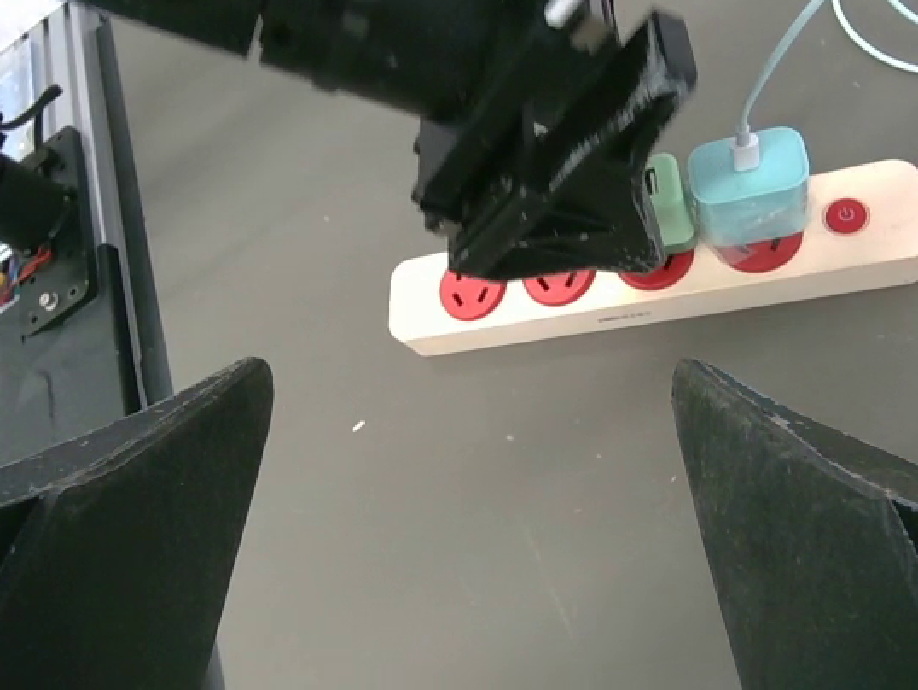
Prompt: In the camera image, with column numbers increasing leftward, does the teal charger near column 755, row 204 have a larger or smaller column number than the gripper?
A. smaller B. larger
Response: A

Prompt: Which edge of the photo, left or right, is the white socket strip nearer to?
A. right B. left
Response: A

